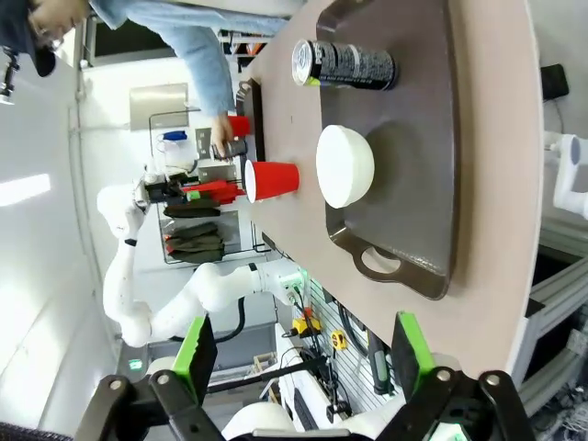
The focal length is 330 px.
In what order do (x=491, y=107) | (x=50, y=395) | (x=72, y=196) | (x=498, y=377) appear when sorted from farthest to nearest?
(x=72, y=196) → (x=50, y=395) → (x=491, y=107) → (x=498, y=377)

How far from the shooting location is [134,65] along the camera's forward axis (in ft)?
12.23

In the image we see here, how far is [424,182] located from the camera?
349 mm

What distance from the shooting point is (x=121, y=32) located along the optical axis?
3.59 m

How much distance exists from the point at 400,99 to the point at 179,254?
4569 mm

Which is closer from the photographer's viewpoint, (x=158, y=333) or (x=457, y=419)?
(x=457, y=419)

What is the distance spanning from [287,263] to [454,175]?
3.252ft

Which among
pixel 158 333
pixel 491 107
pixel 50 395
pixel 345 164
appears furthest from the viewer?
pixel 50 395

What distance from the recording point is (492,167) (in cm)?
26.1

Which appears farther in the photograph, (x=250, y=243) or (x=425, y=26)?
(x=250, y=243)

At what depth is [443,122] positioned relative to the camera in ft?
1.01

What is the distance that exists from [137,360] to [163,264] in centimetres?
172.1

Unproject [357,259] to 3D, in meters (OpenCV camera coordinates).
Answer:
(0.085, 0.046, 0.472)

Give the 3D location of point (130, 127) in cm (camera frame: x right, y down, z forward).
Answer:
(-221.6, -132.9, 389.5)

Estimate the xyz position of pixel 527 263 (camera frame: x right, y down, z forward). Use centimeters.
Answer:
(19.5, 3.0, 23.6)

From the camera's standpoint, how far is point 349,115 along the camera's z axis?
48.2 cm

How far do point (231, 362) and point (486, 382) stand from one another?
573.1 cm

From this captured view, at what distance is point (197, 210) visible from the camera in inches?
170.99

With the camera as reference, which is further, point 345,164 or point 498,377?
point 345,164

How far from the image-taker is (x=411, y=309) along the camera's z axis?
40.8cm

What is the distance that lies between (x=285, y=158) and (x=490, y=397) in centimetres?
77.4

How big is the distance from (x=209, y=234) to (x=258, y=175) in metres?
4.21

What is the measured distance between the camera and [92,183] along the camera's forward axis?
152.99 inches
